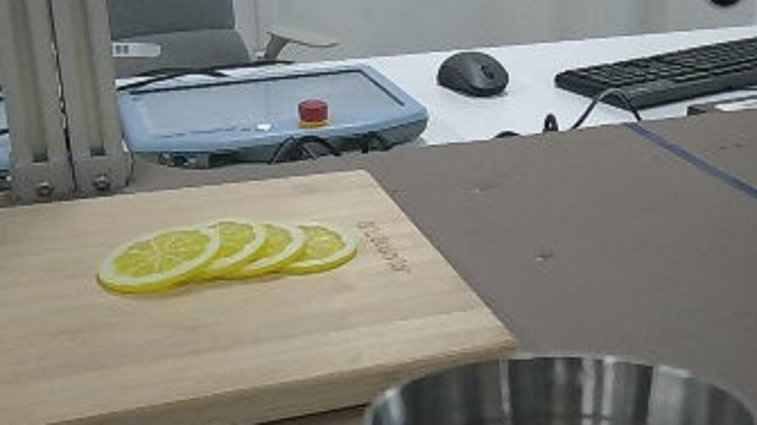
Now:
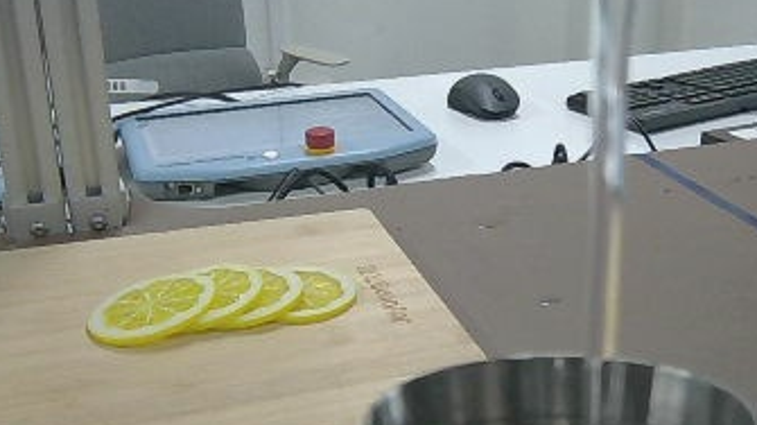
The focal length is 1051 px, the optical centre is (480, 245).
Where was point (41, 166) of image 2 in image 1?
[47, 127]
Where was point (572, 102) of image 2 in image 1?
[560, 80]
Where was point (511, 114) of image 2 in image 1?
[500, 91]
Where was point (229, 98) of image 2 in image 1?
[221, 74]
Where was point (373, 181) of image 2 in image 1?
[367, 151]
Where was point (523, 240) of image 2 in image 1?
[516, 201]
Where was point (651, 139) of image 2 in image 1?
[639, 114]
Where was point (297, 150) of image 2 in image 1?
[290, 122]
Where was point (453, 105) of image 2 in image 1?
[442, 82]
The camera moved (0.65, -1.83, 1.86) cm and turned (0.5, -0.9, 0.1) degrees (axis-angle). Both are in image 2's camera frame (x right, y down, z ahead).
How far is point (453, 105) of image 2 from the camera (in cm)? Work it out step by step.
Match in image 1: (442, 82)
Lens distortion: small
Without the rotation = (442, 82) rotated by (-0.5, 0.9, -0.1) degrees = (458, 92)
Parallax in y = 92 - 105 = -13 px
Pixels from centre = 92 - 245 = -153 px
Depth = (focal length * move down - pixels from centre * move ahead) / parallax = (1051 * (-1.83) - (-153) * 1.86) / (-13) = (-1923.33 - (-284.58)) / (-13) = -1638.75 / (-13) = 126.1 cm
